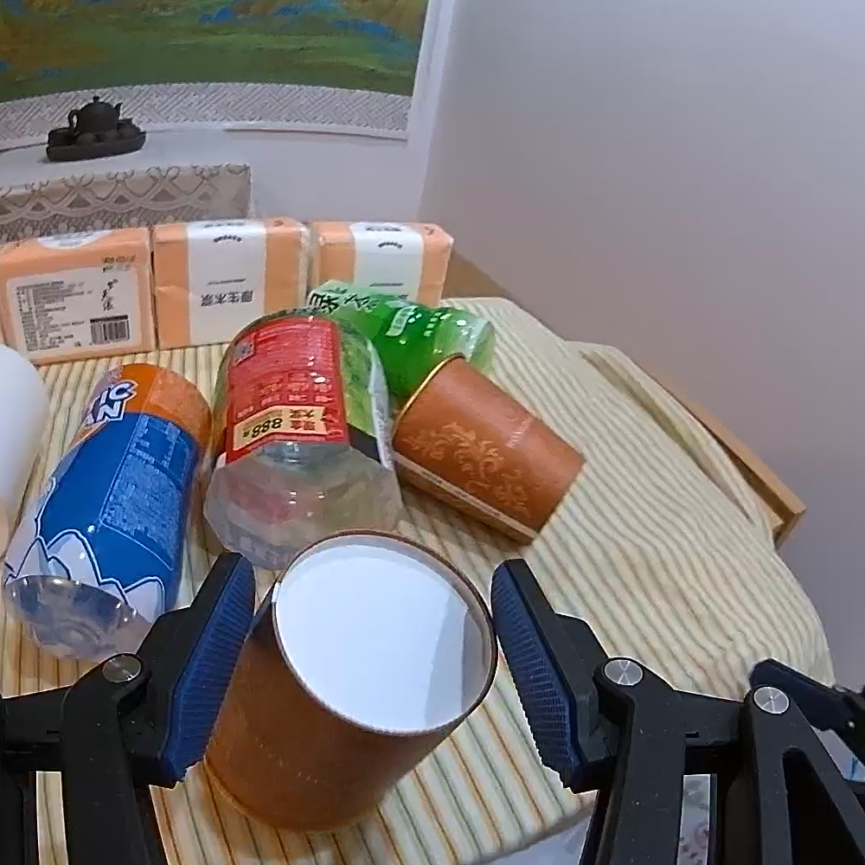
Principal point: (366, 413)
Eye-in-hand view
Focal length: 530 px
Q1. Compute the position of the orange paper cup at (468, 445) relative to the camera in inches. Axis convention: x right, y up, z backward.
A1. (1.7, -0.4, -9.7)

